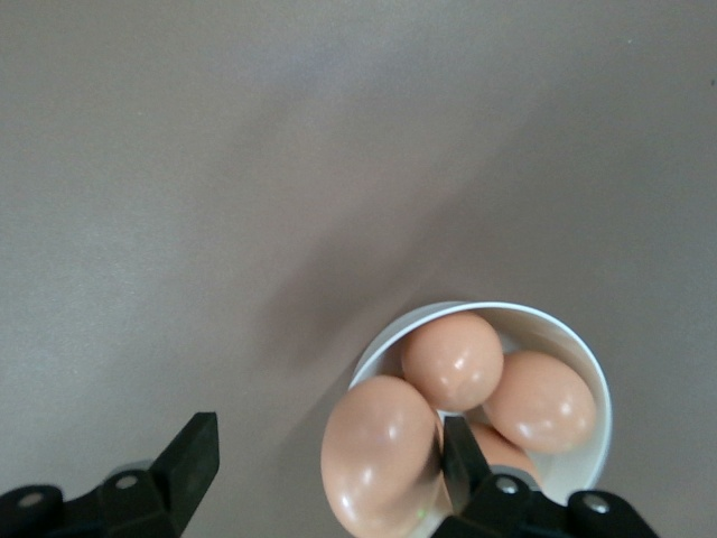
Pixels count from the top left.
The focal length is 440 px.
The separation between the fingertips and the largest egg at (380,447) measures 3.0 centimetres.
